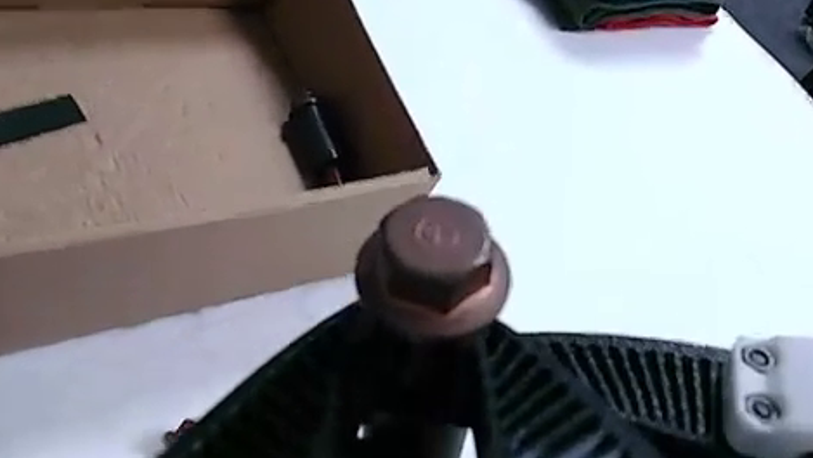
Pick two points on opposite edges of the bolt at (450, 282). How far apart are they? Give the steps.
True size ≈ 2.2 cm
Edge pixels: (378, 227), (496, 318)
Size in pixels = √((496 - 378)² + (318 - 227)²) = 149 px
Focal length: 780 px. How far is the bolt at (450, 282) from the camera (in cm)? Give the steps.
Distance from the camera = focal length × true size / size in pixels = 780 × 2.2 / 149 = 11.5 cm
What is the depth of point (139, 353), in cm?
30.2
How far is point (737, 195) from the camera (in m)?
0.51
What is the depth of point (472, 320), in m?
0.12
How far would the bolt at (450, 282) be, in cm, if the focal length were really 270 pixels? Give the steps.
Distance from the camera = focal length × true size / size in pixels = 270 × 2.2 / 149 = 4.0 cm
